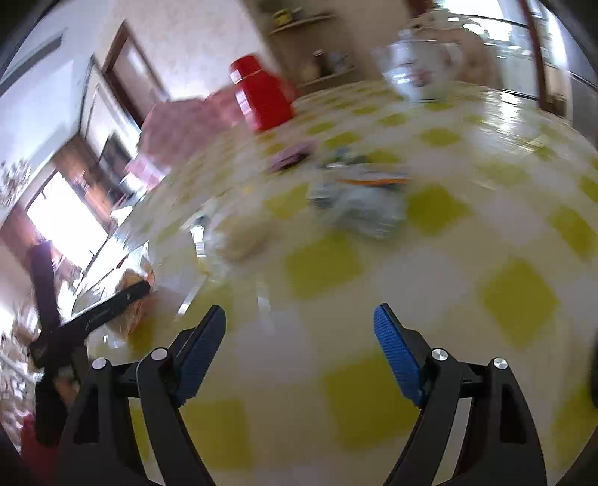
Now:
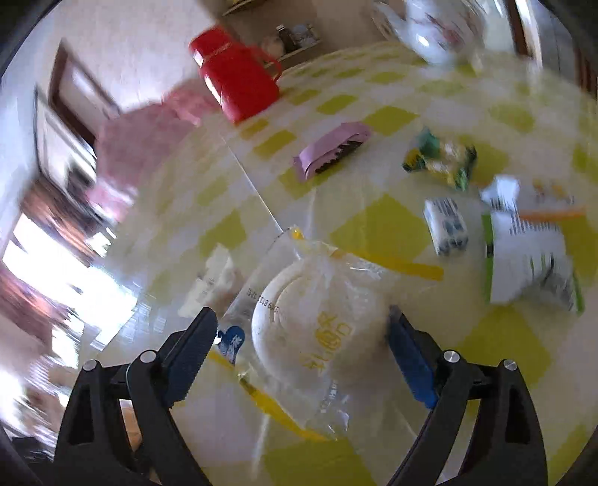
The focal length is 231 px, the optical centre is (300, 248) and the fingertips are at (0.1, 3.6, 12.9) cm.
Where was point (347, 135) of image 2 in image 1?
[300, 148]
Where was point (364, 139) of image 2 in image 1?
[311, 151]
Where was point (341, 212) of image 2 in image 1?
[279, 190]
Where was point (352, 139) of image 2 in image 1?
[304, 150]
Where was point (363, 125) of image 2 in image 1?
[314, 142]
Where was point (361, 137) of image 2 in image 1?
[308, 150]
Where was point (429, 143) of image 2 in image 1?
[341, 153]
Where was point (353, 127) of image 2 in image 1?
[309, 143]
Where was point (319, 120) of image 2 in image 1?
[304, 137]
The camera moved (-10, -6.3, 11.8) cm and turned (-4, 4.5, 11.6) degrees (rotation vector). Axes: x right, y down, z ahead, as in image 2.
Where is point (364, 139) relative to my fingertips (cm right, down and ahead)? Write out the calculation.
Match in image 1: (311, 151)
Lens distortion: too large to triangulate
Estimated depth ≈ 19.6 cm
Right of the camera ≈ 6.1 cm
Down from the camera ≈ -10.4 cm
Offset = (right, down, depth) - fingertips = (6.1, -10.4, 19.6) - (0.1, 3.6, 12.9) = (6.0, -14.0, 6.7) cm
Would closing now pinch that exact spot? no
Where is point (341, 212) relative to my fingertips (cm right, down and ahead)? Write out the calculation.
Match in image 1: (279, 190)
Lens distortion: small
Corrected for the turn = (279, 190) rotated by (4, -4.5, -11.6) degrees = (247, 179)
Shift in x = 247 - 341 = -94 px
Pixels from centre = 247 - 300 = -53 px
Depth = (focal length * move right - pixels from centre * move ahead) / shift = (231 * (-10) - (-53) * 11.8) / (-94) = (-2310 - (-625.4)) / (-94) = -1684.6 / (-94) = 17.9 cm
Right of the camera = (x - centre x) * depth / focal length = (341 - 300) * 17.9 / 231 = 3.2 cm
Down from the camera = (y - centre y) * depth / focal length = (212 - 248) * 17.9 / 231 = -2.8 cm
Offset = (right, down, depth) - fingertips = (3.2, -2.8, 17.9) - (0.1, 3.6, 12.9) = (3.1, -6.4, 5.0) cm
Would closing now pinch that exact spot? no
